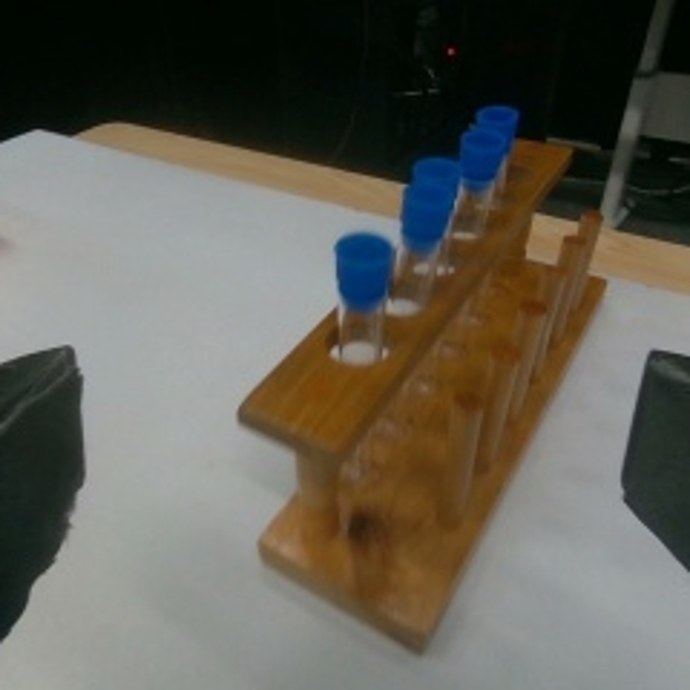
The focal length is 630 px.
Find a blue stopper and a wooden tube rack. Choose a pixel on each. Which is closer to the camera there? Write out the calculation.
Blue stopper: at (426, 202), depth ≈ 20.1 cm
Wooden tube rack: at (406, 429), depth ≈ 26.8 cm
Depths: 20.1 < 26.8
Answer: blue stopper
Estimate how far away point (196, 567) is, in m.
0.24
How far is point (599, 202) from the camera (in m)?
1.77
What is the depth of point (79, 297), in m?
0.40
